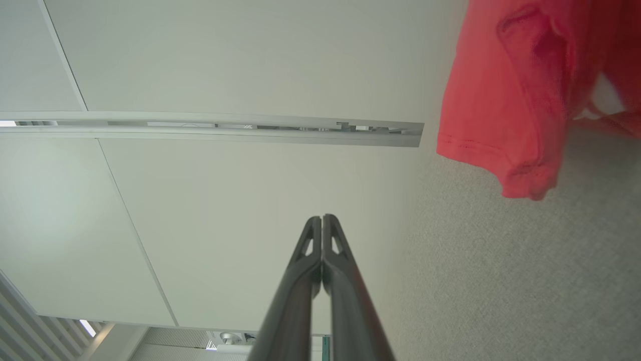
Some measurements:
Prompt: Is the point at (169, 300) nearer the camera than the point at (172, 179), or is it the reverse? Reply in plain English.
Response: Should be the point at (172, 179).

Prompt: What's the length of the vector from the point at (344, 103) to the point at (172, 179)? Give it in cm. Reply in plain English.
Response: My estimate is 50.8 centimeters.

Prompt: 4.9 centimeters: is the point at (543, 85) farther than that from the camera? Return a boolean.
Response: True

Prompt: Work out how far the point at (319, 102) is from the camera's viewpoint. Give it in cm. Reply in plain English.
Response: 55.9 centimeters, roughly.

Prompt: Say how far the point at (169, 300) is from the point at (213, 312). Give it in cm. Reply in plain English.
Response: Looks like 16.7 centimeters.

